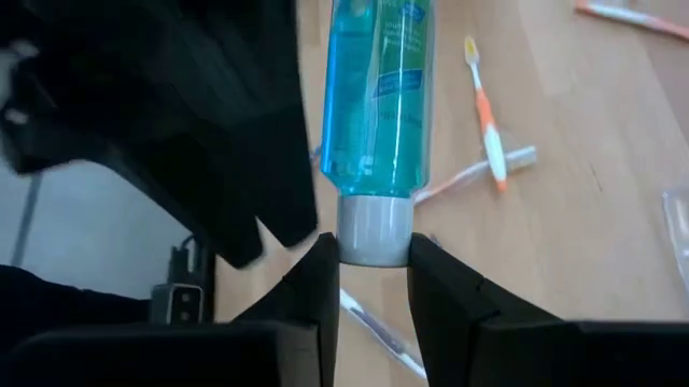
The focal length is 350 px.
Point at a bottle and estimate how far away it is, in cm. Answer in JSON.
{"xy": [379, 87], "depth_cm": 9.6}
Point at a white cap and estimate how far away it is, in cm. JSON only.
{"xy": [374, 216], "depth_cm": 9.5}
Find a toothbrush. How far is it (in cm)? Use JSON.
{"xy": [491, 138], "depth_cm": 32.9}
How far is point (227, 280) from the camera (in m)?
0.387
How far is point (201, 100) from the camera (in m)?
0.095
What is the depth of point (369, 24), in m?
0.098
